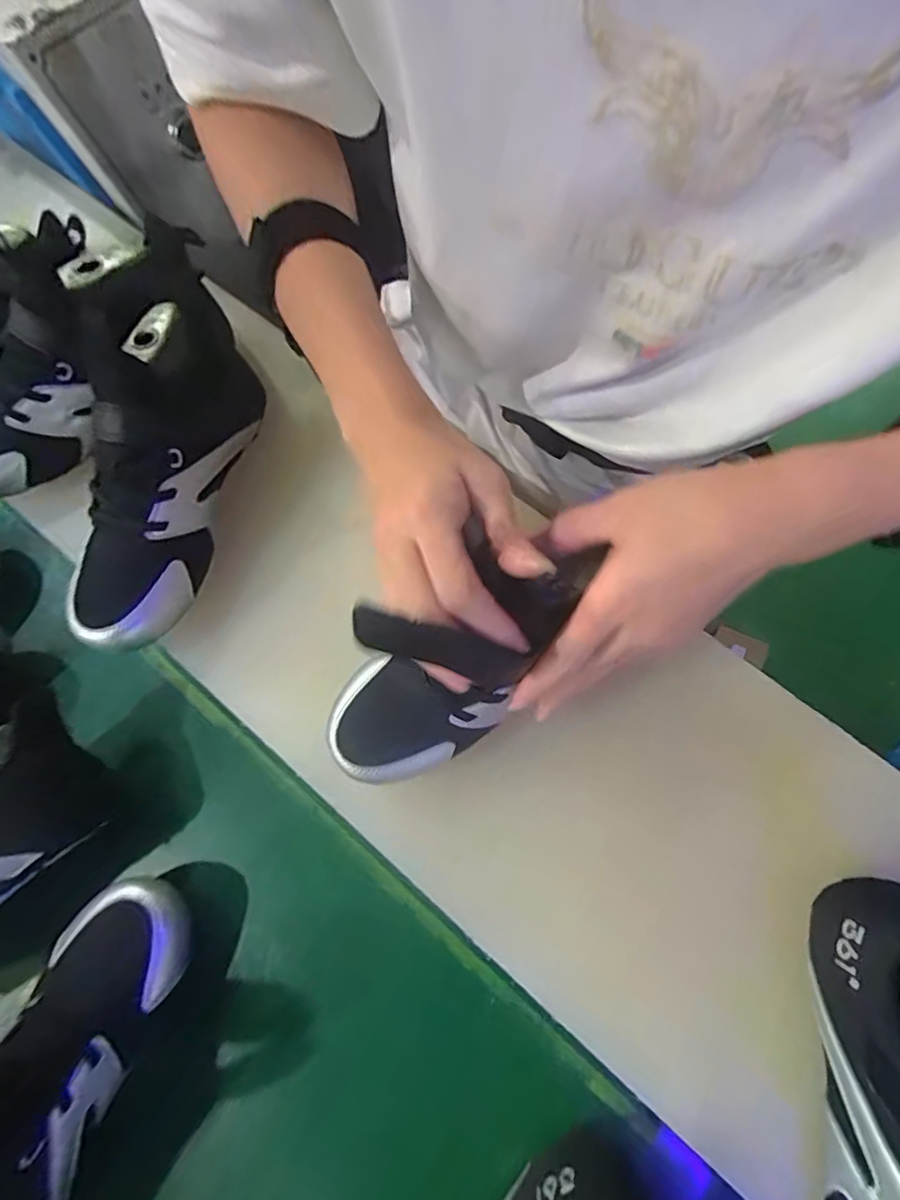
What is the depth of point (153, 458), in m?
0.32
